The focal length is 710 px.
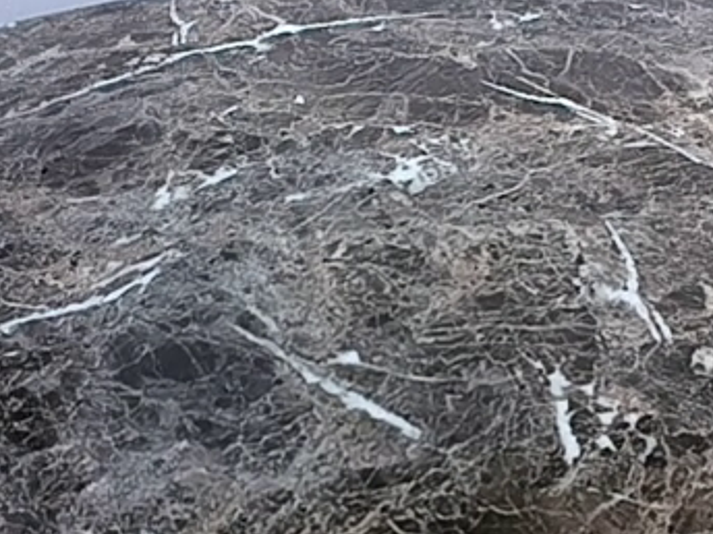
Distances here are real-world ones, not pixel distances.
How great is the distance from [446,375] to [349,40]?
251 mm

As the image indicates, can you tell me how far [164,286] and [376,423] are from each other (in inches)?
4.28

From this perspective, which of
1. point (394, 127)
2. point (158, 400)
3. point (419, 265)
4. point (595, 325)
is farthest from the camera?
point (394, 127)

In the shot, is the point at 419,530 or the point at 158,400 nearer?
the point at 419,530

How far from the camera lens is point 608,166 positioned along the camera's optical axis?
34.5 cm

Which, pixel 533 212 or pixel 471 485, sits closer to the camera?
pixel 471 485

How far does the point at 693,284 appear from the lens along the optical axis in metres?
0.290

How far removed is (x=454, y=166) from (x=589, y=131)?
8.4 centimetres

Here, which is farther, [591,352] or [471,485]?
[591,352]

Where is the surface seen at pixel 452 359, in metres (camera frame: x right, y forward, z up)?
(0.036, 0.264, -0.035)

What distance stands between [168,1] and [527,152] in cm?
28.7

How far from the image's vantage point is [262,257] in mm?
301

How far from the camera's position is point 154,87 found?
15.58 inches

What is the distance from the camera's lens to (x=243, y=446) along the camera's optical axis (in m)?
0.239

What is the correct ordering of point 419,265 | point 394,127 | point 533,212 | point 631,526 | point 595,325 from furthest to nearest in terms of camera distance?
point 394,127
point 533,212
point 419,265
point 595,325
point 631,526

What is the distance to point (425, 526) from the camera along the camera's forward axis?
0.218 meters

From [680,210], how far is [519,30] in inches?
7.13

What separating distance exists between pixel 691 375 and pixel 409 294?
0.388 feet

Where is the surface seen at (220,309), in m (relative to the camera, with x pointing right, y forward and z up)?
(-0.054, 0.281, -0.016)

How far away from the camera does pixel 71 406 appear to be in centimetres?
25.0

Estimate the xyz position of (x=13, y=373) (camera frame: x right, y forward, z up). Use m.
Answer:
(-0.138, 0.261, -0.040)

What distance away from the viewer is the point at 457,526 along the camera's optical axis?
21.8 centimetres

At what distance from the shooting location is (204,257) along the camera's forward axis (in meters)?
0.301
